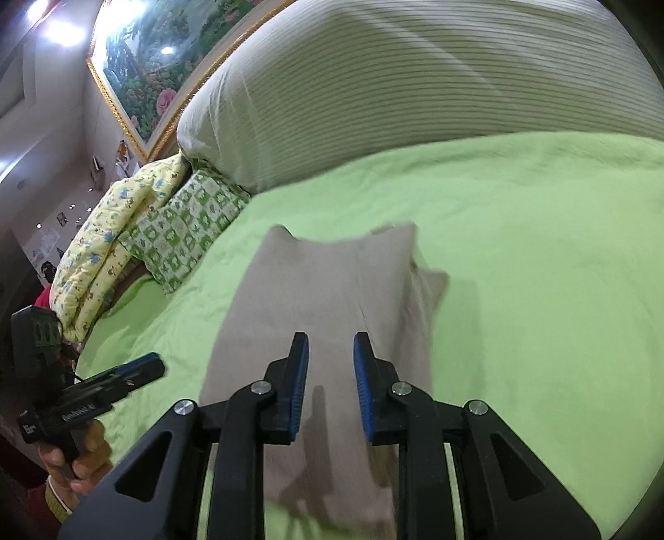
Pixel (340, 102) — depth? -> It's about 366 millimetres away.
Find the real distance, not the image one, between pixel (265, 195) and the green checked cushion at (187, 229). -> Roughly 239 millimetres.
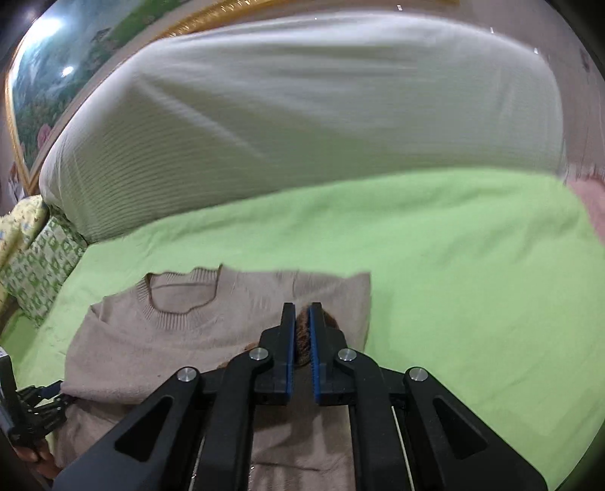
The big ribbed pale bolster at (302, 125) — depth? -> It's about 297 millimetres away.
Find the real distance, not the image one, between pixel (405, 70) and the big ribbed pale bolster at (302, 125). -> Roughly 186 millimetres.
